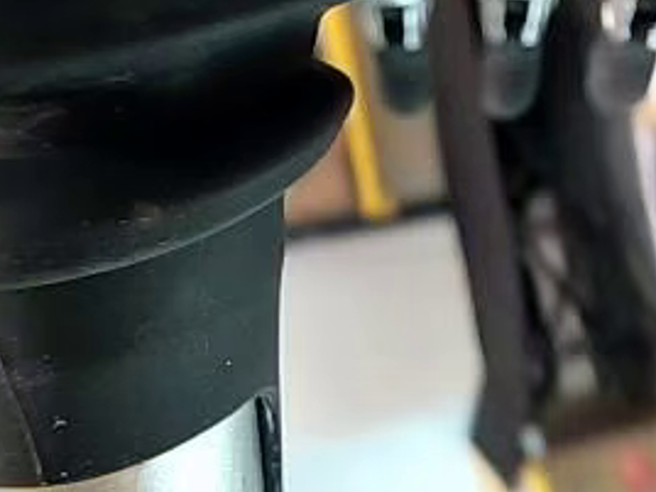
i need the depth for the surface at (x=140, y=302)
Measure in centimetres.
Roughly 7.2 cm from the viewpoint.
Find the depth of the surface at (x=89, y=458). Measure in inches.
3.2 in from the camera.
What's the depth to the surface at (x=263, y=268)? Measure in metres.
I'd estimate 0.081 m.
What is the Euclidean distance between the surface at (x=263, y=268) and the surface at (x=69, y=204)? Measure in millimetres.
Looks like 25 mm.
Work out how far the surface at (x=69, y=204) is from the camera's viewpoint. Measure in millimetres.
The surface at (x=69, y=204) sits about 61 mm away.
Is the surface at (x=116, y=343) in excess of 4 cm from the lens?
Yes.
